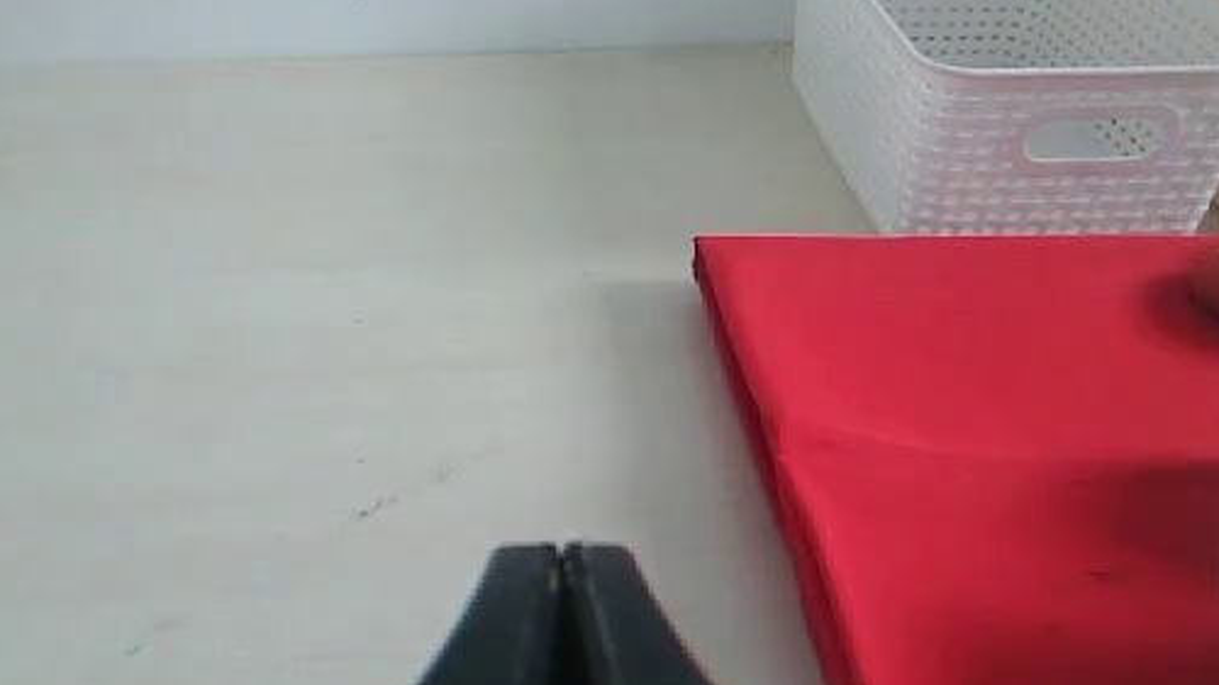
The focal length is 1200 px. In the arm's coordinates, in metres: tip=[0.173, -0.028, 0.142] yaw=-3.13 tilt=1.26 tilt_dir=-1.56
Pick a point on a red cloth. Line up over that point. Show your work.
Red cloth: at (1003, 415)
Going straight down, the gripper lands: below the image
Error right in the image ~ 0.148 m
Error up in the image ~ 0.217 m
Image right, in the arm's axes = (cos(yaw), sin(yaw)) = (cos(-3.13), sin(-3.13)) = (-1.000, -0.012)
Image up, in the arm's axes = (-sin(yaw), cos(yaw)) = (0.012, -1.000)
Move = error right * image right + error up * image up = 0.148 * (-1.000, -0.012) + 0.217 * (0.012, -1.000) = (-0.145, -0.219) m
Target = tip + move = (0.173, -0.028) + (-0.145, -0.219) = (0.028, -0.247) m
Length of the move = sqrt((-0.145)**2 + (-0.219)**2) = 0.263 m
Lined up before moving (within 0.02 m)? 0.263 >= 0.02, so no
